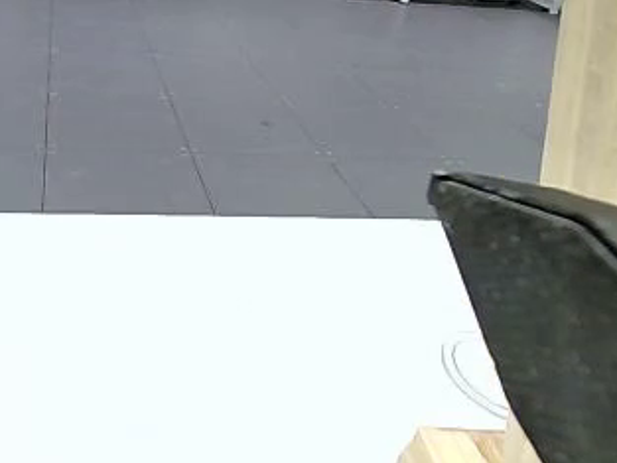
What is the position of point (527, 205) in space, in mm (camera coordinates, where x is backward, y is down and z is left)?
(-80, -3, -26)

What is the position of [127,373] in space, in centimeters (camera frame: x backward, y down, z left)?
(-28.2, 6.9, 8.7)

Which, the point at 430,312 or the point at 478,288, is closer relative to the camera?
the point at 478,288

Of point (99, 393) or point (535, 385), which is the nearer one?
point (535, 385)

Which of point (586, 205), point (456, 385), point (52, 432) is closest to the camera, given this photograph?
point (586, 205)

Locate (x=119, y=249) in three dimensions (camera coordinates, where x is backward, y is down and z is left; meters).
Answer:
(-0.359, 0.012, 0.117)

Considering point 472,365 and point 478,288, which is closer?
point 478,288

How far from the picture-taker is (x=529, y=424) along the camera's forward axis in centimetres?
8.3

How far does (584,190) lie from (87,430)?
207 millimetres

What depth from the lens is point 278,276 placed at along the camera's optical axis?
0.374 metres

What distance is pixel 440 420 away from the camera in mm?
310

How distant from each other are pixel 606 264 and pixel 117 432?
232mm

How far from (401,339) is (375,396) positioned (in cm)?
5.0

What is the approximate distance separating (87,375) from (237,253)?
136 millimetres

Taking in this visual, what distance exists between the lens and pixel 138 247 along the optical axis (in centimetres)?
36.5

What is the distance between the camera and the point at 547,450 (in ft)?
0.264

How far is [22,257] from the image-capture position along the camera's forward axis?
0.332 meters

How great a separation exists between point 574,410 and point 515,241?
0.066 ft

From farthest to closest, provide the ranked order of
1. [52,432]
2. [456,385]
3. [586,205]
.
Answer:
[456,385] → [52,432] → [586,205]

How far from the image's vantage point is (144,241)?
0.371 meters

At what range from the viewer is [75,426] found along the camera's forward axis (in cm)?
25.0

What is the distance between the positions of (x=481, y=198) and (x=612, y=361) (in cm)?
2.4

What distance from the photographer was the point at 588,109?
16.2 cm
